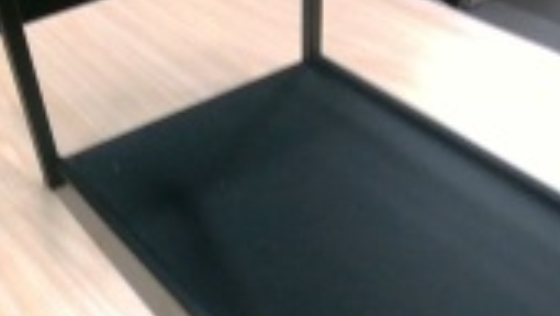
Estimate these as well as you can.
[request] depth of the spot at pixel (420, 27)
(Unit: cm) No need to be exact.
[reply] 54 cm
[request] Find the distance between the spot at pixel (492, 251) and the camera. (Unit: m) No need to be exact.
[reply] 0.33 m
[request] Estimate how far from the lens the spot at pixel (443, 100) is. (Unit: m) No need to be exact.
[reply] 0.46 m
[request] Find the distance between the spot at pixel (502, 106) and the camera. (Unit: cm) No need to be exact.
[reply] 45 cm
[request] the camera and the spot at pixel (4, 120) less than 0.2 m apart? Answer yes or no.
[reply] No
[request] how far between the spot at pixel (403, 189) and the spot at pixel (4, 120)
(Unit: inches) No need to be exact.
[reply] 10 in
